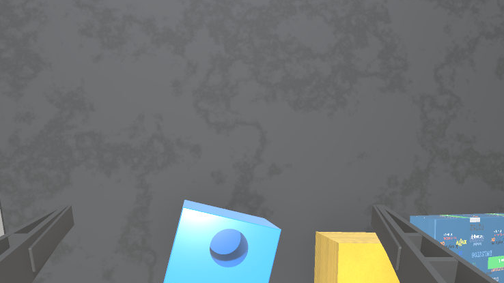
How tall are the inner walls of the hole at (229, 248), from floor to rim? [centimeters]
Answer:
About 4 centimetres.
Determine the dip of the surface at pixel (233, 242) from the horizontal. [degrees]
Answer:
About 0°.
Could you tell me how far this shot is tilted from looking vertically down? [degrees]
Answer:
About 9°.
